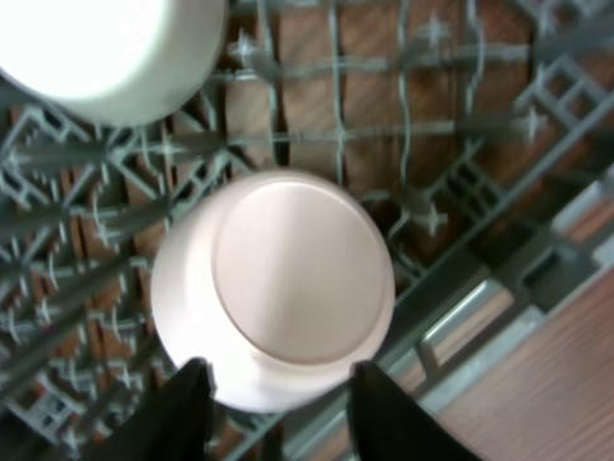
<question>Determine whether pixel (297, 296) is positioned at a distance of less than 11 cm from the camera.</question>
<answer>No</answer>
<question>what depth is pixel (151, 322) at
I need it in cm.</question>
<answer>28.4</answer>
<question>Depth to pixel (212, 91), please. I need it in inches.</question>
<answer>9.7</answer>
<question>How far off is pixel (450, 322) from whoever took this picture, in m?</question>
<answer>0.211</answer>
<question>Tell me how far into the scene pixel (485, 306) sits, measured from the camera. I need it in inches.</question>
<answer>7.9</answer>
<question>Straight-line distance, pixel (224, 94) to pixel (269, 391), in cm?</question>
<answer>17.2</answer>
